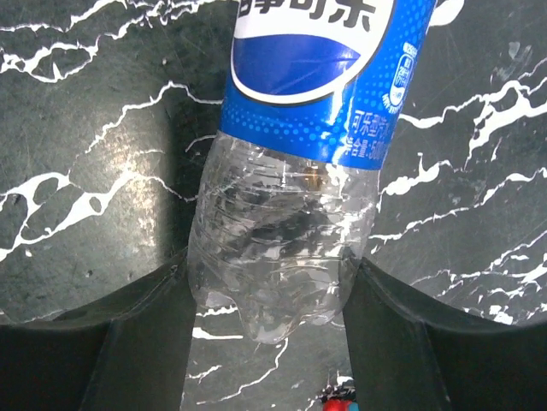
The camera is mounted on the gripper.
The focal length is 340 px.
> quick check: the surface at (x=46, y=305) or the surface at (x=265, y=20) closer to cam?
The surface at (x=265, y=20).
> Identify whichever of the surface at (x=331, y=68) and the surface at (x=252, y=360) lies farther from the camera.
The surface at (x=252, y=360).
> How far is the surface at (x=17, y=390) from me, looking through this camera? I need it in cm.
Approx. 4.4 cm.
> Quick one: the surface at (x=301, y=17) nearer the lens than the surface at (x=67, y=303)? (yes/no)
Yes.
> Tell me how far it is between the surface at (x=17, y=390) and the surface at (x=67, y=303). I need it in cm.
Approx. 13.0 cm.
